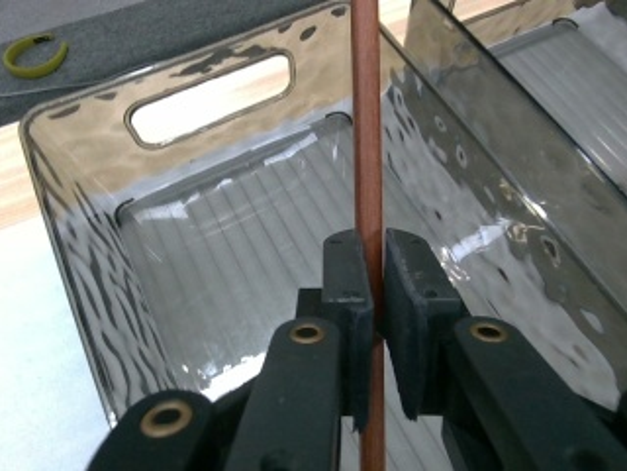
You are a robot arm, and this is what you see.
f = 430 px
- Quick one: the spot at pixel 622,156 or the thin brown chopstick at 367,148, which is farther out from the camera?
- The more distant is the spot at pixel 622,156.
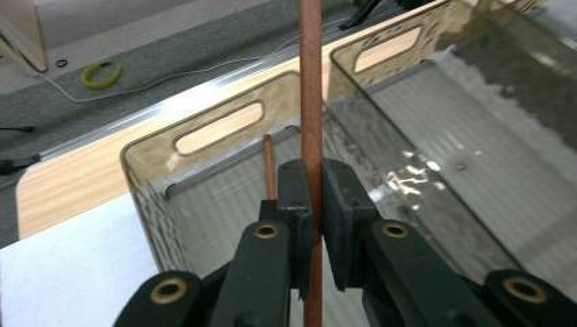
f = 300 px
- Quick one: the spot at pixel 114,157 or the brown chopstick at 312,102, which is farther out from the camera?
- The more distant is the spot at pixel 114,157.
